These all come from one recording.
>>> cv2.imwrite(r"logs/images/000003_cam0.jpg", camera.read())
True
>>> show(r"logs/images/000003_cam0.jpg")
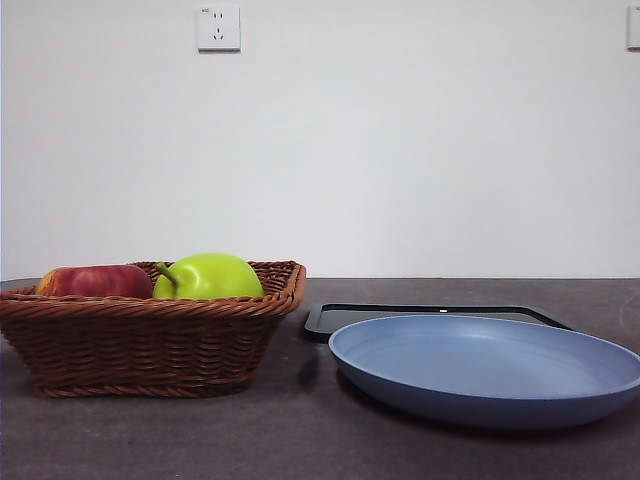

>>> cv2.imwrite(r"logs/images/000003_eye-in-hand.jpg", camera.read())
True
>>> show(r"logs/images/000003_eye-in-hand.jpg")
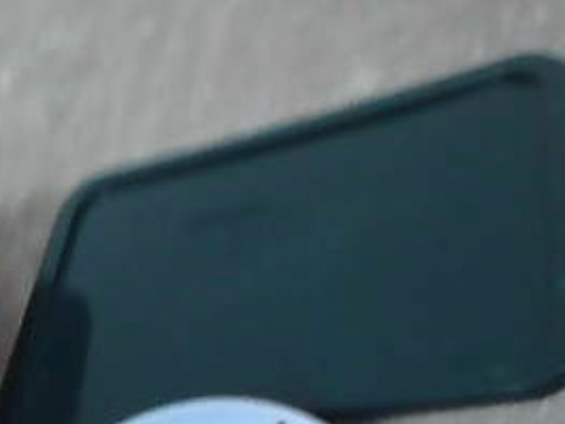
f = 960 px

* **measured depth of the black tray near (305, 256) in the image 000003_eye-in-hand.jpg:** 40.5 centimetres
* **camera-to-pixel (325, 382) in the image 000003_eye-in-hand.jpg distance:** 35.9 centimetres
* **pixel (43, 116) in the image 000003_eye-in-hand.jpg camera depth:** 59.4 centimetres
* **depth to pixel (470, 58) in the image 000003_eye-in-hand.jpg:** 43.8 centimetres
